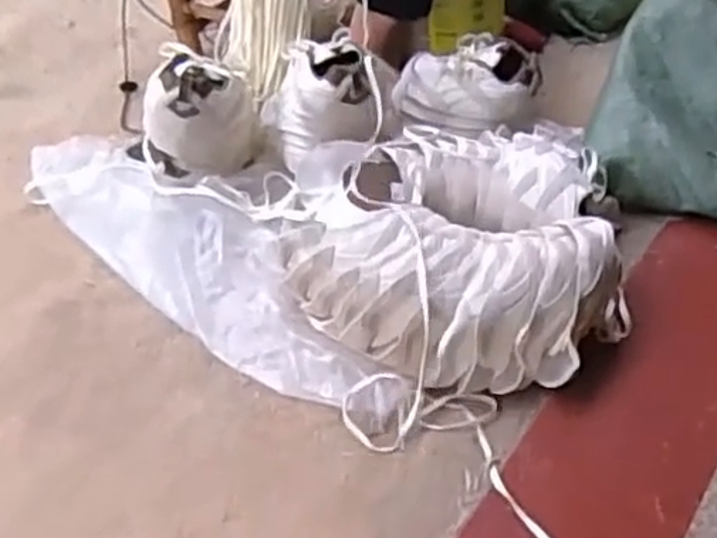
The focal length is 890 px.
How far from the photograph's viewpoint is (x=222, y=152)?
4.617 ft

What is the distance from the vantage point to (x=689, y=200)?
1.271m

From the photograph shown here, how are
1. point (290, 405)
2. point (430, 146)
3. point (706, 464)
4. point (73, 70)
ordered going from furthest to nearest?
1. point (73, 70)
2. point (430, 146)
3. point (290, 405)
4. point (706, 464)

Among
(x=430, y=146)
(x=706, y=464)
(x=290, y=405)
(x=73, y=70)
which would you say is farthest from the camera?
(x=73, y=70)

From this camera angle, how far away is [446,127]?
57.22 inches

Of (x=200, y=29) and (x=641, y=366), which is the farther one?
(x=200, y=29)

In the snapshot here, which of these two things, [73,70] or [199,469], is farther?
[73,70]

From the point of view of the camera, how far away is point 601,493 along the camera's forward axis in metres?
0.980

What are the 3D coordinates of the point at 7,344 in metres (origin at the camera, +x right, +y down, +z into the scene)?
(-0.473, 0.105, 1.277)

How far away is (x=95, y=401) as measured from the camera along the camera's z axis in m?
1.192

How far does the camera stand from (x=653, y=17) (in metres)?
1.366

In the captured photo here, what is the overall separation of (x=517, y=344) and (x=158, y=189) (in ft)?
2.186

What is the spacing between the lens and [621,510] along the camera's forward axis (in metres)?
0.967

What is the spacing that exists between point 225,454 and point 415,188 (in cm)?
43.9

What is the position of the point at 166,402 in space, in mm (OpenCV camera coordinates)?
(-241, 172, 1170)

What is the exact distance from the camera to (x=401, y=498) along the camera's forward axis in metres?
1.007

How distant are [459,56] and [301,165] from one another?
31.0 centimetres

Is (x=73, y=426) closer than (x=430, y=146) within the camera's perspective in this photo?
Yes

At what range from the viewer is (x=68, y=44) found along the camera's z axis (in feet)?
5.792

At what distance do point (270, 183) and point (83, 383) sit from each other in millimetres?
406

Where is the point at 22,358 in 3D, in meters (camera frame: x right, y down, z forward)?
(-0.448, 0.122, 1.256)

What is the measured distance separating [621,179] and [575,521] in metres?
0.547

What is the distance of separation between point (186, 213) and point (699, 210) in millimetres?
751
